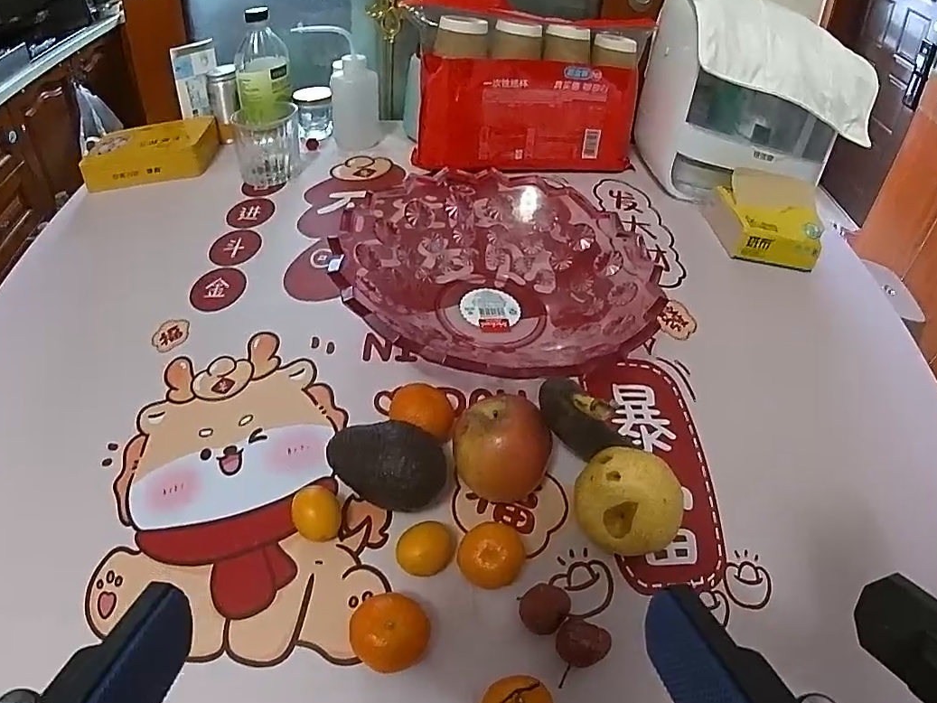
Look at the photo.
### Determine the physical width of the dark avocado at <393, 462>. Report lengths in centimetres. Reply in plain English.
Width-wise, the dark avocado at <393, 462> comes in at 5.4 cm.

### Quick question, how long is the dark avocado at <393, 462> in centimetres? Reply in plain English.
The object referred to as the dark avocado at <393, 462> is roughly 7.9 cm long.

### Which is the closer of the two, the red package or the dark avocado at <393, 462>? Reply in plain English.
Of the red package and the dark avocado at <393, 462>, the one in front from the camera's view is the dark avocado.

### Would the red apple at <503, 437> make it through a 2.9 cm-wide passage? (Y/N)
N

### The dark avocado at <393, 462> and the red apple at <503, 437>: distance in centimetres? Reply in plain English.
The Euclidean distance from the dark avocado at <393, 462> to the red apple at <503, 437> measures 6.9 cm.

